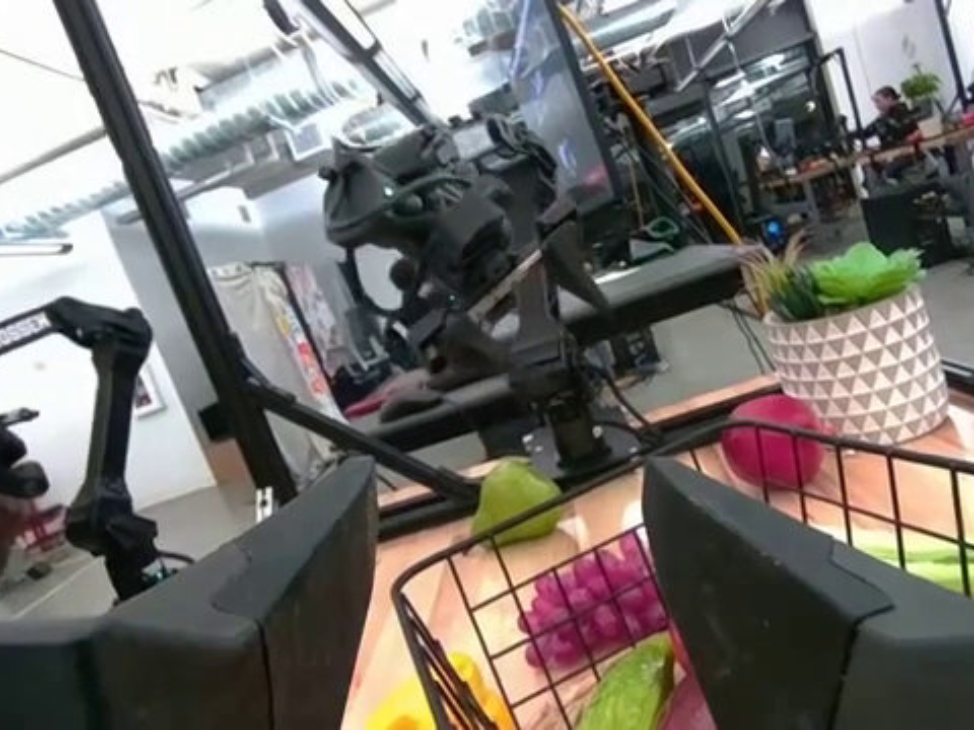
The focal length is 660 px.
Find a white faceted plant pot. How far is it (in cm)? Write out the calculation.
Location: (857, 357)
Edges: (848, 314), (874, 443)
Size in pixels = √((874 − 848)² + (443 − 314)²) = 132 px
True size ≈ 11.9 cm
Distance from the camera = focal length × true size / size in pixels = 660 × 11.9 / 132 = 59.5 cm
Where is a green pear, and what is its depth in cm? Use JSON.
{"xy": [518, 487], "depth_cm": 63.8}
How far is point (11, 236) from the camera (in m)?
4.19
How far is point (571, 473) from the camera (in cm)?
73.9
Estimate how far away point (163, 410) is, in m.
4.67
